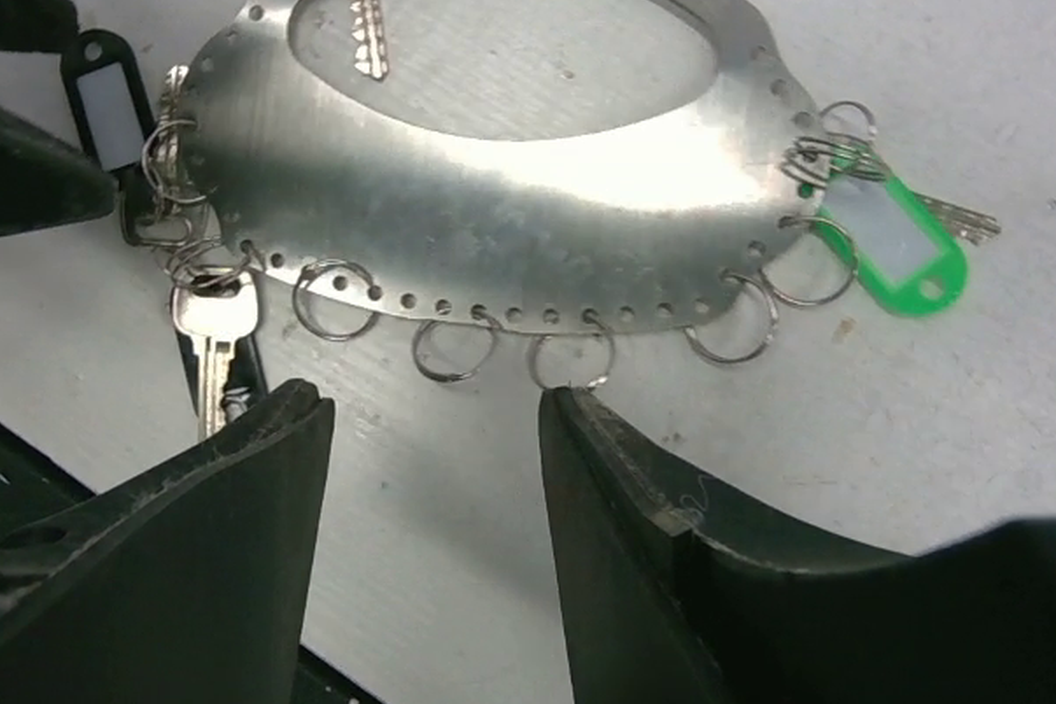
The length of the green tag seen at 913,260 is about 0.042m.
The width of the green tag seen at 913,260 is 0.023m.
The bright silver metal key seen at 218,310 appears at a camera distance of 0.216m.
